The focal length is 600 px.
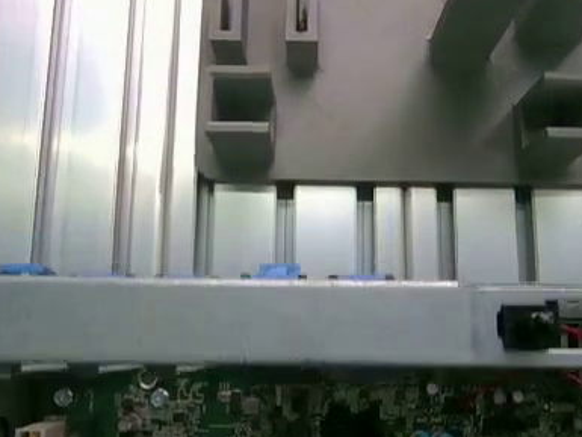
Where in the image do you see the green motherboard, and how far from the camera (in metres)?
[508, 434], 0.251 metres

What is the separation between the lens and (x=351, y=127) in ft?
0.990

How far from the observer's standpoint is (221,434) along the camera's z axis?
256 mm

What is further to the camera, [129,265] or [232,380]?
[129,265]

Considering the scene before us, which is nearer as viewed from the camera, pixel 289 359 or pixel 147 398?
pixel 289 359

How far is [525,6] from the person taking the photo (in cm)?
29.6

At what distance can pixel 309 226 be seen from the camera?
0.297 m

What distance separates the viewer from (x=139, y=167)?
30.7 cm

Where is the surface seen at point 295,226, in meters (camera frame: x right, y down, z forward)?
(0.003, 0.004, 0.297)

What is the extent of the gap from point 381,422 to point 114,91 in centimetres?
21.2

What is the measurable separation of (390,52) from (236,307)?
8.95 inches

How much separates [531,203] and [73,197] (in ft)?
0.757

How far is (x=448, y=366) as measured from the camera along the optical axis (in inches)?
4.52

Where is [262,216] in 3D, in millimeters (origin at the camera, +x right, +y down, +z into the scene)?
(-14, -1, 299)

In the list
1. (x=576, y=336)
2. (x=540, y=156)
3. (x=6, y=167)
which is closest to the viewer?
(x=576, y=336)

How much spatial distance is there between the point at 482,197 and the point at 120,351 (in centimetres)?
22.5

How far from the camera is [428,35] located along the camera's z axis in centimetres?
31.1

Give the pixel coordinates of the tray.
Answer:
[371, 105]

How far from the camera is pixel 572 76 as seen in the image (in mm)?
261
